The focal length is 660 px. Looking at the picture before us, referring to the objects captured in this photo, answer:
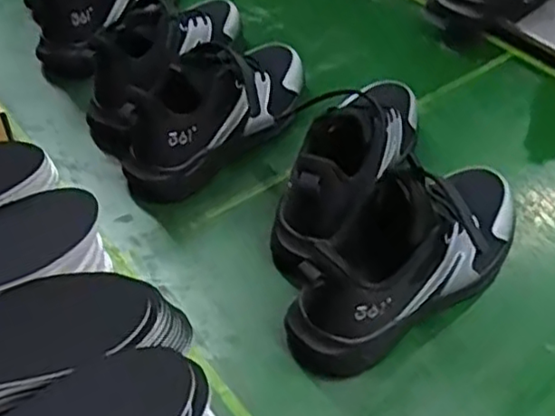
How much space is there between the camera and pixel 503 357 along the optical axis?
0.534m

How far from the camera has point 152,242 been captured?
0.603 metres

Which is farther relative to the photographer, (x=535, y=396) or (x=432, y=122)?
(x=432, y=122)

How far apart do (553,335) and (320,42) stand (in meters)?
0.450

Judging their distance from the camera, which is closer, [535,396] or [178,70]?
[535,396]

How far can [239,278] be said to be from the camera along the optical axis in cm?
58.9

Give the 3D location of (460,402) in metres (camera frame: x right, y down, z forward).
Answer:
(0.136, 0.146, 0.505)

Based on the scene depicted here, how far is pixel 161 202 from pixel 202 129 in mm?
80

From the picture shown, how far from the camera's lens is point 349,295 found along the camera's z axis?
0.473m

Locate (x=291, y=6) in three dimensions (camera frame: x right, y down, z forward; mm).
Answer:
(18, -271, 892)

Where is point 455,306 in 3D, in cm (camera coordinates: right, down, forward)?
(14.8, 8.2, 56.0)

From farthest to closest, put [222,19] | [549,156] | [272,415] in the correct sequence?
[222,19], [549,156], [272,415]

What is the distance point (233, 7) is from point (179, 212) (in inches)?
12.25

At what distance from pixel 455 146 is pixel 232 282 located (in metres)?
0.270

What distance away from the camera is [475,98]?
29.45 inches

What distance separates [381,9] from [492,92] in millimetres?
222

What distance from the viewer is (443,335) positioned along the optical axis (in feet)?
1.784

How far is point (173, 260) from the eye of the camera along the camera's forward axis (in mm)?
595

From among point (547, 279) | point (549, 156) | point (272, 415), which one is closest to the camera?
point (272, 415)

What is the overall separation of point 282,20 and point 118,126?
314 millimetres

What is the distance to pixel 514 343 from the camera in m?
0.543

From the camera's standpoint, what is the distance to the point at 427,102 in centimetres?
73.5
